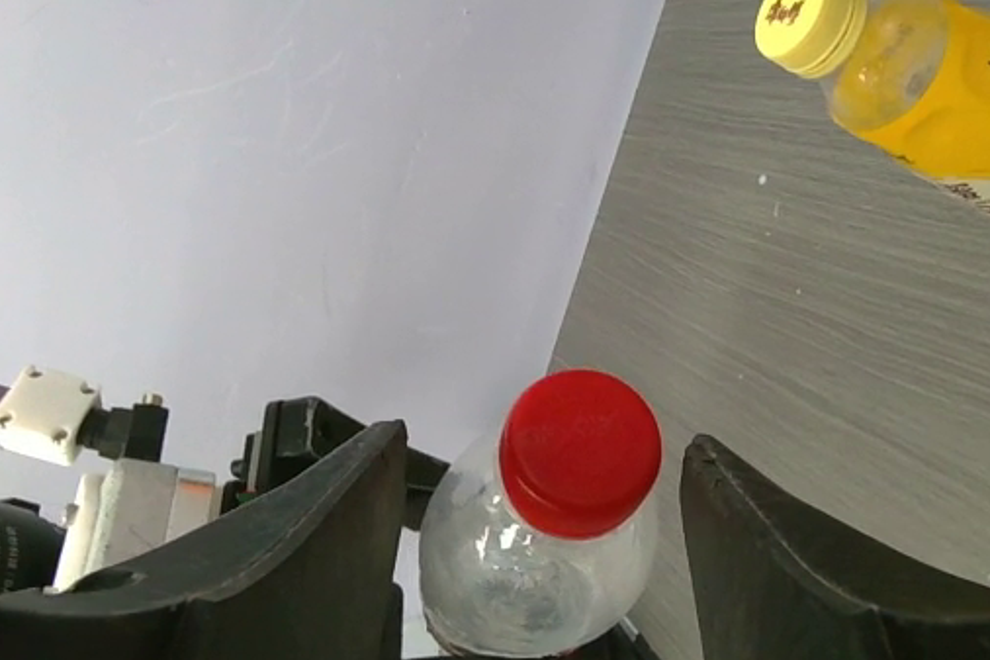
<question>From the camera's view, the space between the red cap at (x=580, y=441) and the yellow cap at (x=810, y=20) lies on which side of the yellow cap at (x=810, y=20), left or right?
[A] left [B] right</question>
<answer>A</answer>
<question>Counting sideways only, which of the yellow cap at (x=810, y=20) or the red cap at (x=580, y=441) sits farther from the right side of the frame?
[A] the yellow cap [B] the red cap</question>
<answer>B</answer>
<question>If a cord tied at the lens exactly reached the yellow cap at (x=810, y=20), would it be too short for the red cap at (x=580, y=441)?
[A] yes [B] no</question>
<answer>B</answer>
